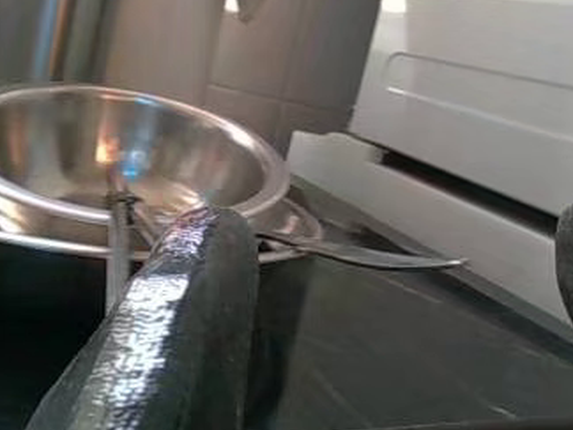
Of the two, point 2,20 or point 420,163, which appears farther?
point 420,163

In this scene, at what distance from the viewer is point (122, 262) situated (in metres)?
0.19

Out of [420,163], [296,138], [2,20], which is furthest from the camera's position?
[296,138]

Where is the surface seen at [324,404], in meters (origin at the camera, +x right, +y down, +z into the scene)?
(0.013, 0.061, 0.227)

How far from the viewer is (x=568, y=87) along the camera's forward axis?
1.437ft

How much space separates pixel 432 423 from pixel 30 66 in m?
0.28

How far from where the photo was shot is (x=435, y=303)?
1.154 ft

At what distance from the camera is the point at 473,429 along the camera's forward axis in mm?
238

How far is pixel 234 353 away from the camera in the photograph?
3.26 inches

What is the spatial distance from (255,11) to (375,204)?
18.9cm

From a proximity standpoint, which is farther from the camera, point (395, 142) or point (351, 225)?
point (395, 142)

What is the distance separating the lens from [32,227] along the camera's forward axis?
0.21m

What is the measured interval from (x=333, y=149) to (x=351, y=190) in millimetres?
51

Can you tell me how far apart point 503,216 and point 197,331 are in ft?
1.44

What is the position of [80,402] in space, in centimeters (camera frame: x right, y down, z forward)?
(-1.8, 1.7, 6.4)

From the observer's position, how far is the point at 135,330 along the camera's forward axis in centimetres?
6.9

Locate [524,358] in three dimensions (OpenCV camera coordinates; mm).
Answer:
(108, 65, 310)

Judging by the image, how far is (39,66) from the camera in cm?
38.3

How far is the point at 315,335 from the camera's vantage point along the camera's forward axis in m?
0.28

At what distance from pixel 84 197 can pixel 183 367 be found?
23.9 centimetres

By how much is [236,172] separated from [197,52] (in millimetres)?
290

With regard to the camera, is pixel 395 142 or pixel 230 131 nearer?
pixel 230 131

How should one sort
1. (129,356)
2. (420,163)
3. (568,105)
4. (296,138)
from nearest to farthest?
(129,356) → (568,105) → (420,163) → (296,138)
